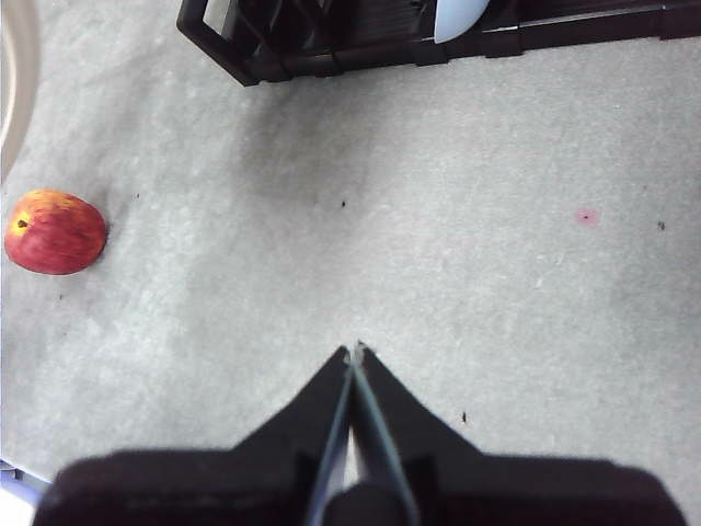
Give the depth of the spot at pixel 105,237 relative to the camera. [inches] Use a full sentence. The spot at pixel 105,237 is at a depth of 17.8 inches.
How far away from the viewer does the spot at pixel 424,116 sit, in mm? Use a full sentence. From where the picture was taken, the spot at pixel 424,116 is about 345 millimetres away.
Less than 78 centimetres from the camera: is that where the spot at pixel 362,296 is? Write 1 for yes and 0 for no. 1
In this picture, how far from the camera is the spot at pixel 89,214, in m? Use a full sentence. Measured from the camera, the spot at pixel 89,214 is 0.434 metres away.
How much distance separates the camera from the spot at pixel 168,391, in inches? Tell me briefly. The depth of the spot at pixel 168,391 is 15.1 inches.
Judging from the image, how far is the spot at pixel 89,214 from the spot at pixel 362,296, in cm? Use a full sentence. The straight-line distance between the spot at pixel 89,214 and the spot at pixel 362,296 is 26.6 centimetres.
